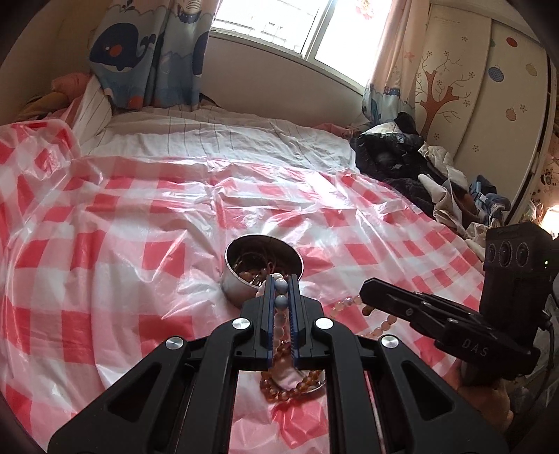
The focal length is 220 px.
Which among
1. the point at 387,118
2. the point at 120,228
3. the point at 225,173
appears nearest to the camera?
the point at 120,228

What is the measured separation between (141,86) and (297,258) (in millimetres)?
835

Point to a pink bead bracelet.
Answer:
(350, 301)

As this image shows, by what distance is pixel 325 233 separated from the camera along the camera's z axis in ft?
1.316

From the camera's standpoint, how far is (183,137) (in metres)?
0.616

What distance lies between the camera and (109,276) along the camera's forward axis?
0.167 m

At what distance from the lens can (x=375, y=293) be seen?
13.7 cm

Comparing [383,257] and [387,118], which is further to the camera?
[387,118]

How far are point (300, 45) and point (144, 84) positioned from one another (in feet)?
3.322

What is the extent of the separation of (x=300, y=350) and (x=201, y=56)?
3.199 ft

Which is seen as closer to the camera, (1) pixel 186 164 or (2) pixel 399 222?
(1) pixel 186 164

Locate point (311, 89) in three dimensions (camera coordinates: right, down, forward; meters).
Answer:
(0.197, -0.805, 1.066)

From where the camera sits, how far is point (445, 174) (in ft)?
2.354

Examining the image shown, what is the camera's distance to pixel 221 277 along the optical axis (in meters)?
0.261

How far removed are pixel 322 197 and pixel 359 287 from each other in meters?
0.287

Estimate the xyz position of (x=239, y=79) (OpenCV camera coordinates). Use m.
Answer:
(-0.189, -0.729, 0.868)

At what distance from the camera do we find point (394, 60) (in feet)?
2.891

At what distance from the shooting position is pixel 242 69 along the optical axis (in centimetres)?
84.3
